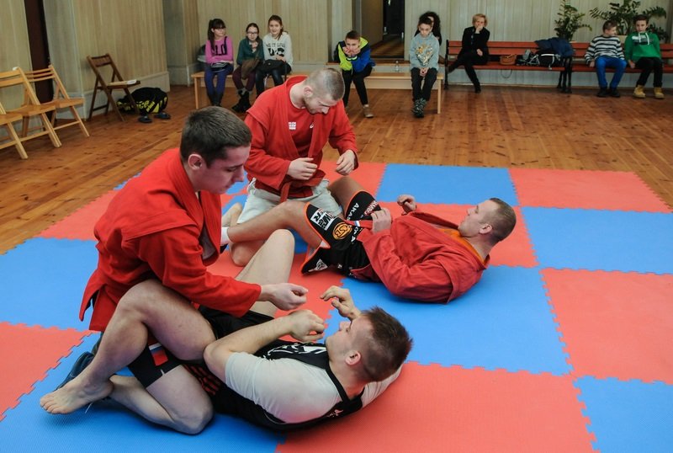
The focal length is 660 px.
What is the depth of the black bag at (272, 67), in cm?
907.8
